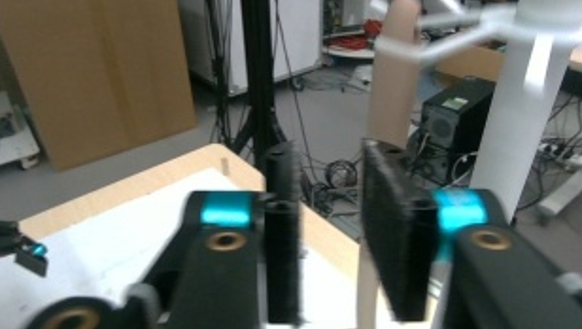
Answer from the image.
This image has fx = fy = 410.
Measured in 3D, the distance from point <174, 70> to point <535, 210> is 5.7ft.
Of the pair point <36, 203> and point <356, 53>, the one farther out is point <356, 53>.
Of point <61, 214> and point <174, 70>, the one sitting further away is point <174, 70>.
Point <535, 210> lies at roughly 5.3ft from the camera.
The z-distance from the camera to point <293, 133> is 7.2ft.
The distance between the lens and point <550, 155> is 6.2ft.
In the real scene, point <293, 133> and point <356, 53> are separated by 3.1ft, point to point.
